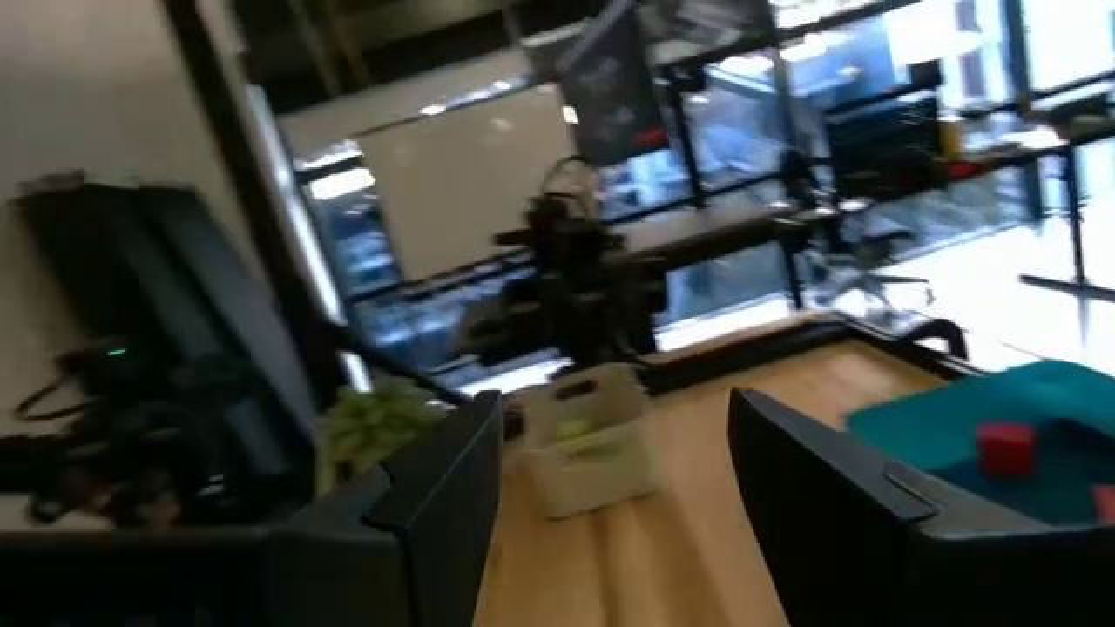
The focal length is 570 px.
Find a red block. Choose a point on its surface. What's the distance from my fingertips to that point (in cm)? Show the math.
Where the fingertips would meet: at (621, 412), depth ≈ 10.9 cm
Red block: at (1004, 438), depth ≈ 43.4 cm
Forward = object depth - fingertip depth = 43.4 - 10.9 = 32.5 cm
Right of the fingertips ≈ 32.9 cm
Down from the fingertips ≈ 7.6 cm
Straight-line distance = sqrt(forward^2 + right^2 + down^2) = sqrt(32.5^2 + 32.9^2 + 7.6^2) = 46.9 cm
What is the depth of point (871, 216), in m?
3.40
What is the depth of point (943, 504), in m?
0.06
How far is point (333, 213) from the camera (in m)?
3.69
